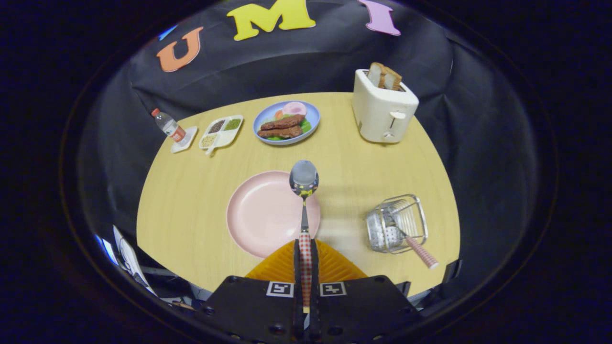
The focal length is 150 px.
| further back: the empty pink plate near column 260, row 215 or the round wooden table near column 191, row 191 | round wooden table |
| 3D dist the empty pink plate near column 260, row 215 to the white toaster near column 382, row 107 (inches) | 14.8 |
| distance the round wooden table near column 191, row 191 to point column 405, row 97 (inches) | 25.0 |
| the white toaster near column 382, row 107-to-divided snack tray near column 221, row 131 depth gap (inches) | 6.5 |
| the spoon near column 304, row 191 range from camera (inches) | 6.8 |
